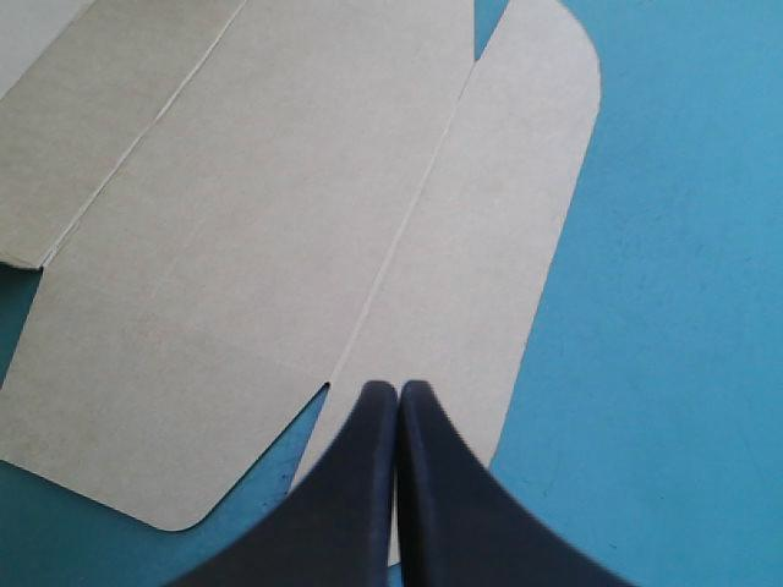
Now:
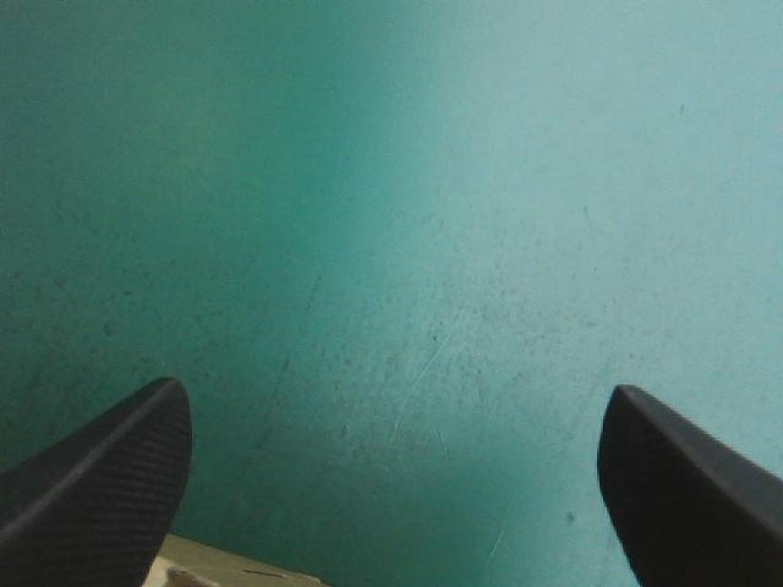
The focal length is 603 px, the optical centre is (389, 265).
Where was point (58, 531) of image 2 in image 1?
on the gripper
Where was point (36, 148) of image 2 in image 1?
out of view
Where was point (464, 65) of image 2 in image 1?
out of view
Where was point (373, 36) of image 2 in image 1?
out of view
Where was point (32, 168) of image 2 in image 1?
out of view
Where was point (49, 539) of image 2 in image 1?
on the gripper
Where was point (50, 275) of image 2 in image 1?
out of view
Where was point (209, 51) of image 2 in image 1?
out of view
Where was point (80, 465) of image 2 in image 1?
on the gripper
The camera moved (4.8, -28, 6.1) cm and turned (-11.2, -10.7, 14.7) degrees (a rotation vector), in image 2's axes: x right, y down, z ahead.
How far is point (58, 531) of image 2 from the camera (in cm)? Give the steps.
Match in image 1: it moves with the camera, so can't triangulate
Depth ≈ 7.7 cm
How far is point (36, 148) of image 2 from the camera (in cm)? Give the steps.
Match in image 1: out of view, so can't triangulate
Depth ≈ 43.3 cm
